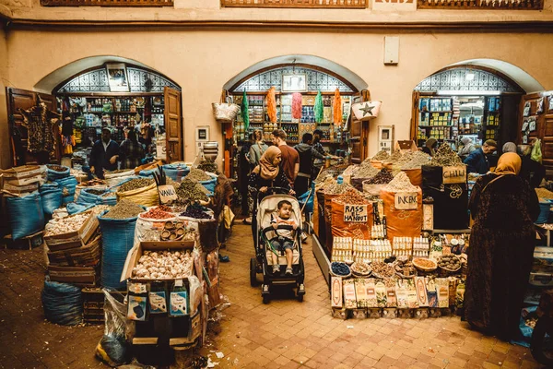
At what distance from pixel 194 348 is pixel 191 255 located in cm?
86

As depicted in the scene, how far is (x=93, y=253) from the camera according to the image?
163 inches

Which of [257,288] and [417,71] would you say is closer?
[257,288]

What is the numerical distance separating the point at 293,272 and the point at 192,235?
1.42m

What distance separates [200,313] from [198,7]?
6.90 m

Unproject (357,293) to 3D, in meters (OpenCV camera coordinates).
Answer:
(0.91, 1.24, 4.23)

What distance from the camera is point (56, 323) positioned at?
4.05m

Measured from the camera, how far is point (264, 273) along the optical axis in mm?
4566

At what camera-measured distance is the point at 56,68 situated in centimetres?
821

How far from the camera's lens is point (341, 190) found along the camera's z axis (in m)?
5.39

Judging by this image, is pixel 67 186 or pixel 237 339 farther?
pixel 67 186

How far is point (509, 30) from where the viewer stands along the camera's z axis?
8258 millimetres

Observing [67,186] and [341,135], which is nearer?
[67,186]

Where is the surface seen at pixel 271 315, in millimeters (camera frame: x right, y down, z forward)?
(-58, 1501, 4301)

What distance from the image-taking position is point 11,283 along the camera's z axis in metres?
5.12

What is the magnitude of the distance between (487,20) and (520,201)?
20.2ft

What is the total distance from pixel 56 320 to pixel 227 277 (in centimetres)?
215

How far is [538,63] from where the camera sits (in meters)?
8.38

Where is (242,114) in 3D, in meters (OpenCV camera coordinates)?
(-0.90, -1.87, 10.02)

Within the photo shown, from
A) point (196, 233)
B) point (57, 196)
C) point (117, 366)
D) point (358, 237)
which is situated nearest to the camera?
point (117, 366)

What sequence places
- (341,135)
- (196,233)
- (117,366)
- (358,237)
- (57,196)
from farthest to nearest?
(341,135) > (57,196) > (358,237) > (196,233) > (117,366)

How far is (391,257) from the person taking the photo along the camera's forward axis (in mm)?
4730

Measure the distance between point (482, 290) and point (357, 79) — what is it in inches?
243
